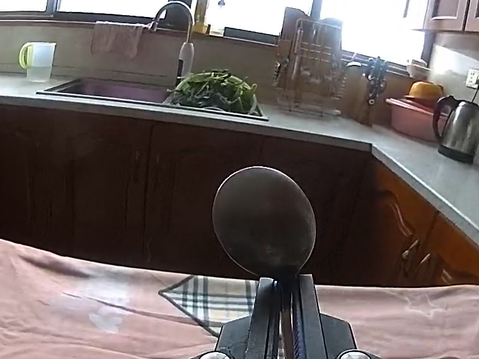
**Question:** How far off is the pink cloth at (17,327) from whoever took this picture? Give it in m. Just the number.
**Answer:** 0.310

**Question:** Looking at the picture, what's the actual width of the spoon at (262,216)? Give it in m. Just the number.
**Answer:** 0.036

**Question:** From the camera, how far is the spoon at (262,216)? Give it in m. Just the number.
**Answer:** 0.124

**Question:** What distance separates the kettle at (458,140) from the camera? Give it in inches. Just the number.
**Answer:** 51.9

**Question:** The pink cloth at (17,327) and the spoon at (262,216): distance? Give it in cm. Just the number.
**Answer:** 34.7

